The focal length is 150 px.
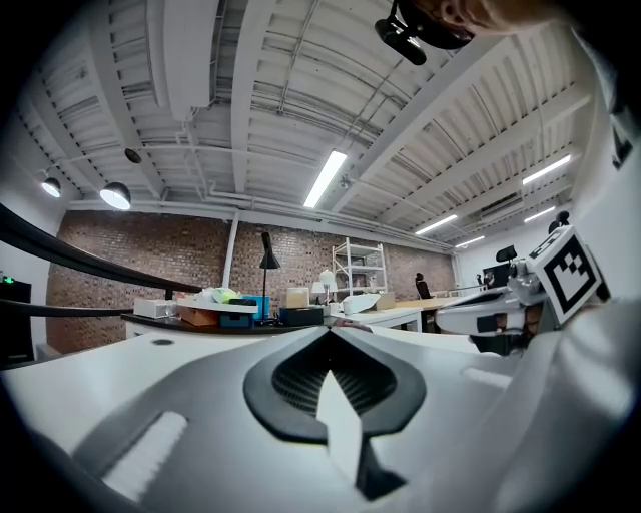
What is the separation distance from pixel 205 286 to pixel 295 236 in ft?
6.495

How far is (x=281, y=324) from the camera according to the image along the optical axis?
2.307 ft

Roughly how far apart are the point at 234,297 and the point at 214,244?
241.8cm

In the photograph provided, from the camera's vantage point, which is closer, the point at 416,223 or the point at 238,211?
the point at 238,211

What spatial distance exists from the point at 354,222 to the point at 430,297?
2357 mm

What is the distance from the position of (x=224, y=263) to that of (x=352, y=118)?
3.046 meters

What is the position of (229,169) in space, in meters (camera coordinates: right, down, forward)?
(-1.643, -1.464, 2.215)

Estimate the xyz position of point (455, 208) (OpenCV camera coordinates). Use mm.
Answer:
(3717, -1268, 3440)

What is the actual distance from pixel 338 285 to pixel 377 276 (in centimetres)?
95.6

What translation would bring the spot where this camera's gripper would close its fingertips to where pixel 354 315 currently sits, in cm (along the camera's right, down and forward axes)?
(19.1, 35.6, 84.9)

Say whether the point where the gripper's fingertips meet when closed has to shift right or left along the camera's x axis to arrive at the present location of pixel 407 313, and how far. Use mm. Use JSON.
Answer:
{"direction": "right", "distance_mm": 555}

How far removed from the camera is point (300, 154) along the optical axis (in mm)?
2114

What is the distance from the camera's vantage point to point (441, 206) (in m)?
3.457

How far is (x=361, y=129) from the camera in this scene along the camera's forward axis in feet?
5.670

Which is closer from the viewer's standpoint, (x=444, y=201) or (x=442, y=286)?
(x=444, y=201)

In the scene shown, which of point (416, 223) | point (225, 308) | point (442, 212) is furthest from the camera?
point (416, 223)

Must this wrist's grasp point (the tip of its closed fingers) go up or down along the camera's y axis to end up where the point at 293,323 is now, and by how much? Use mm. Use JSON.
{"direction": "down", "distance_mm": 292}

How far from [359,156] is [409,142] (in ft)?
2.709

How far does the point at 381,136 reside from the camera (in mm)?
1768

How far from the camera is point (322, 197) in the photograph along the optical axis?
3149 millimetres

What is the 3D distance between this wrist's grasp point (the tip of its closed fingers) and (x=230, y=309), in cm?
66.3

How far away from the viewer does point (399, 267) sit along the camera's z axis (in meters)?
4.313

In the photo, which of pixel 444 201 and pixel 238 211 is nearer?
pixel 238 211

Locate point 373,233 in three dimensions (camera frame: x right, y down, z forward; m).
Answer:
(1.363, -0.546, 4.099)

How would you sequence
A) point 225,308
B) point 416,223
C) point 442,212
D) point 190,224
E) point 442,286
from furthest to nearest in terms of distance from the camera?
point 442,286
point 416,223
point 442,212
point 190,224
point 225,308

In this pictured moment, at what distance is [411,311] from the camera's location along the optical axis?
941 mm

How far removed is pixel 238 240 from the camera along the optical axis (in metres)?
2.693
